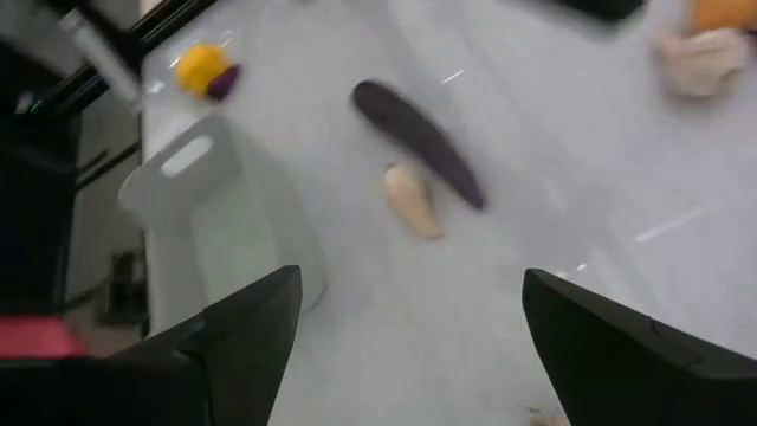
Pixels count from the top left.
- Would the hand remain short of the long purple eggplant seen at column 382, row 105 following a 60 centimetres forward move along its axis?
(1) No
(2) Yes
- 1
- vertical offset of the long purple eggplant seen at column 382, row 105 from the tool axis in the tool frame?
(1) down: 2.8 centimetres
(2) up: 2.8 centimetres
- 2
